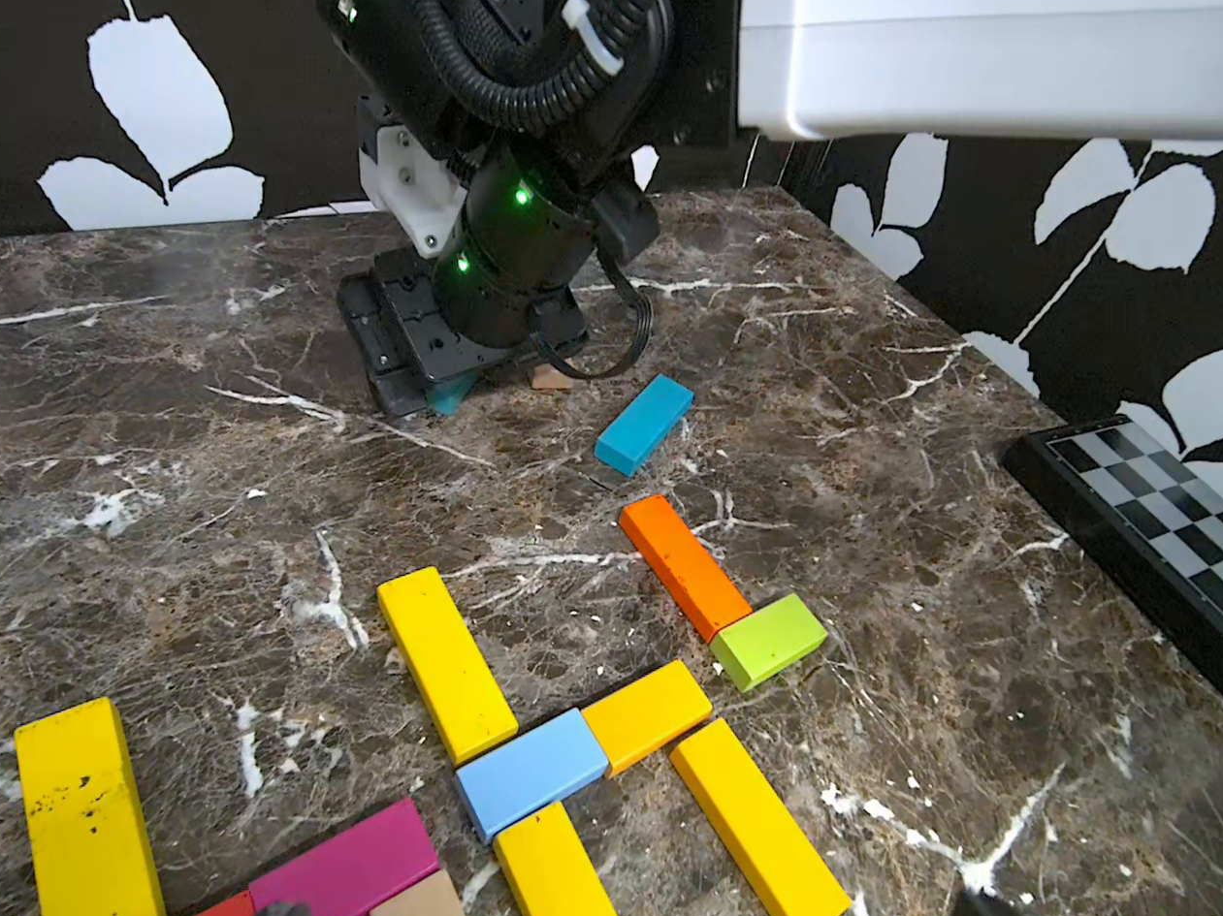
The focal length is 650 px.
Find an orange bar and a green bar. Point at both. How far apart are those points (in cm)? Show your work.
Orange bar: at (653, 526), depth ≈ 38.1 cm
Green bar: at (776, 635), depth ≈ 35.3 cm
Offset in the image plane ≈ 8.6 cm
Depth offset = 38.1 − 35.3 = 2.8 cm
Straight-line distance = √(offset in the image plane² + depth offset²) = √(8.6² + 2.8²) = 9.0 cm
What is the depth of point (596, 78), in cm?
19.7
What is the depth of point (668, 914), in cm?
27.1
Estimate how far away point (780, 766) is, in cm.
32.3
